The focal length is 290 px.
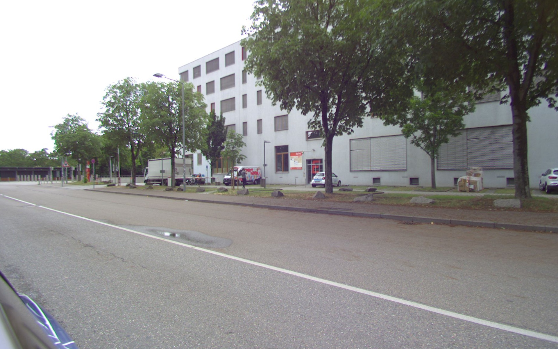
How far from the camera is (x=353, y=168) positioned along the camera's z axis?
31.2 meters

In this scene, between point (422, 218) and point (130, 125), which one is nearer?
point (422, 218)

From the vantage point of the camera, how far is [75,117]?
46966 millimetres

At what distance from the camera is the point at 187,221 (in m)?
9.74

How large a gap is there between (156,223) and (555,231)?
10.7 metres

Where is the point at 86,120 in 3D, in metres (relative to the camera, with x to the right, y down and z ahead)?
(-32.16, -8.82, 49.52)

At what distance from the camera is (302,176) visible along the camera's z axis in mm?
35396

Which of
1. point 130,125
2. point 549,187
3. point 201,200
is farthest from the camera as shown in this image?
point 130,125

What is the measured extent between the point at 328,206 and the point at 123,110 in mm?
25463

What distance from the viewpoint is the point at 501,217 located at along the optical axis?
27.0 feet

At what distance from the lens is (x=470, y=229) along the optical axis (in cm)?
735

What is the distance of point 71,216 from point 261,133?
2994 cm

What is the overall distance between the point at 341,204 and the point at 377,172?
18.5 metres

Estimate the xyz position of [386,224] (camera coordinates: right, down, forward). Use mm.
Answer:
(3303, 1446, 8547)

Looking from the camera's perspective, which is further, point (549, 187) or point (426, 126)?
point (426, 126)

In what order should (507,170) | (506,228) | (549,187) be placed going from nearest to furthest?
1. (506,228)
2. (549,187)
3. (507,170)

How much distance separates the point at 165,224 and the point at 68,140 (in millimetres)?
39345

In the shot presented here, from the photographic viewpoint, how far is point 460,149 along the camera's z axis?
81.7ft

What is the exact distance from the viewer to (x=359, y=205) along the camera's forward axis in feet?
39.6

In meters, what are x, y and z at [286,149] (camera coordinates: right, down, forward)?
(1.59, -3.26, 40.31)

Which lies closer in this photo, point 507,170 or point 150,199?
point 150,199

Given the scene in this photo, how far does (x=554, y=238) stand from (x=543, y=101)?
6.89 m

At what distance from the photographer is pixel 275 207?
41.1 feet
